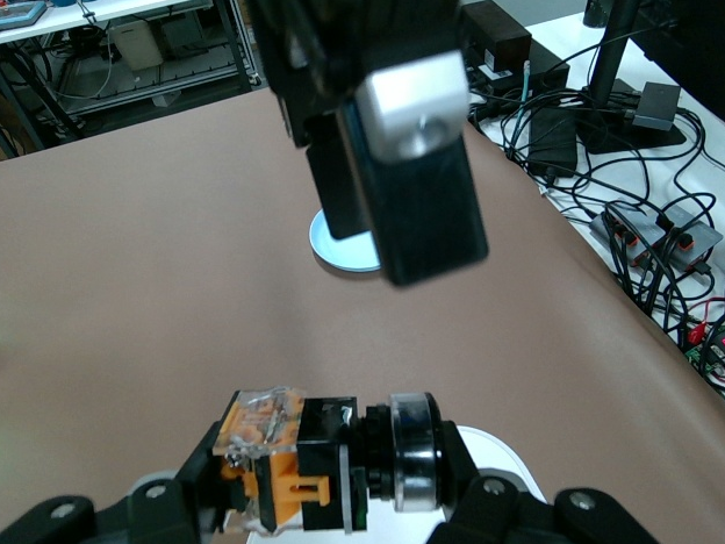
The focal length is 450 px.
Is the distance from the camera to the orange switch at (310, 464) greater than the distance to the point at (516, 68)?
No

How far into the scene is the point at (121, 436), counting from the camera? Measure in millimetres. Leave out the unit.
592

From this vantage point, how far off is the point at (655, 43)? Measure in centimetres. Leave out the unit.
78.2

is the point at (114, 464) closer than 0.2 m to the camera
No

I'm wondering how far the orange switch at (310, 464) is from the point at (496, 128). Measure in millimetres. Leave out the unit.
955

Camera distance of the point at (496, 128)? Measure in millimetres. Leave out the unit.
953

